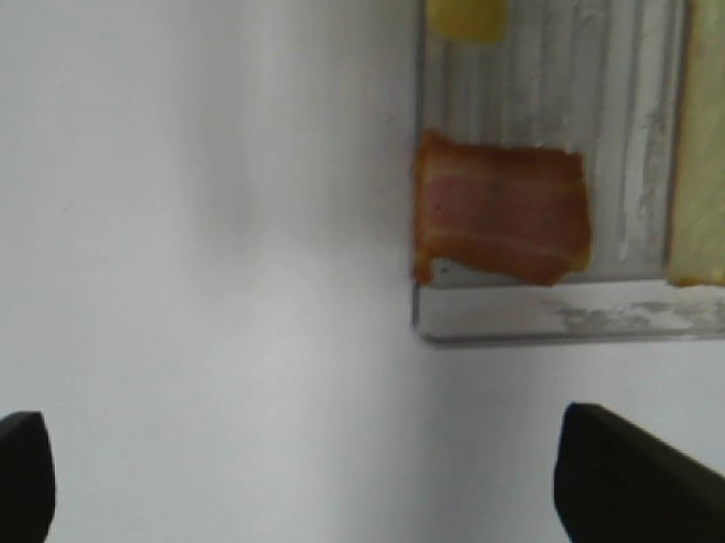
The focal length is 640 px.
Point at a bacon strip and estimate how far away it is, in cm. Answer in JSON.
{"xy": [499, 209], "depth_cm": 24.1}
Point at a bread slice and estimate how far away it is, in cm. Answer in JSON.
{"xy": [696, 247], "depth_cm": 22.7}
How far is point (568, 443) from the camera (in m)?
0.118
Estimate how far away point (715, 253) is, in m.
0.219
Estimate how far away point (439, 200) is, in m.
0.236
